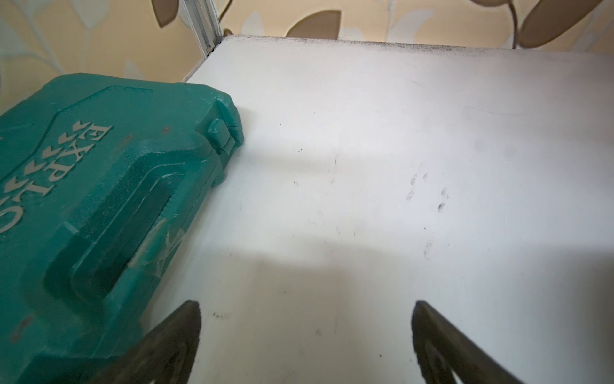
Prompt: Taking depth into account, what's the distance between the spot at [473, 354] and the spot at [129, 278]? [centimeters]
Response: 15.9 centimeters

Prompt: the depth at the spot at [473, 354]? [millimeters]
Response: 65 millimeters

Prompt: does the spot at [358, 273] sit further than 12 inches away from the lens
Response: No

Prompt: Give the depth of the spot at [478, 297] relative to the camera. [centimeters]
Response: 14.0 centimeters

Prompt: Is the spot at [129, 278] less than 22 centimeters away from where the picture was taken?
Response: Yes

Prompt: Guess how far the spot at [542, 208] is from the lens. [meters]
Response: 0.171 meters

